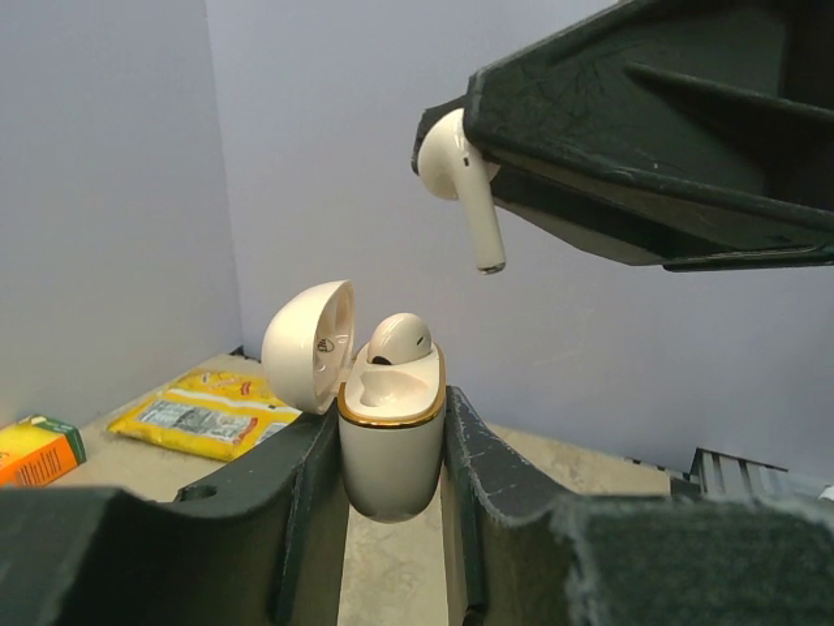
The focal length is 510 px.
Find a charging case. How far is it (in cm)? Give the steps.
Position in the image: (392, 404)
Edges: (302, 293), (436, 484)
Span in pixels = √((436 − 302)² + (484 − 293)²) = 233 px
Physical span ≈ 5.0 cm
Distance = focal length × physical span ÷ span in pixels = 510 × 5.0 ÷ 233 = 10.9 cm
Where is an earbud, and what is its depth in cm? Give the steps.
Position in the image: (452, 170)
Edges: (431, 128), (502, 243)
Span in pixels = √((502 − 431)² + (243 − 128)²) = 135 px
Physical span ≈ 2.6 cm
Distance = focal length × physical span ÷ span in pixels = 510 × 2.6 ÷ 135 = 9.8 cm
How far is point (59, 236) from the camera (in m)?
0.585
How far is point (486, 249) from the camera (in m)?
0.093
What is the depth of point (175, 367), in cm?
77.5
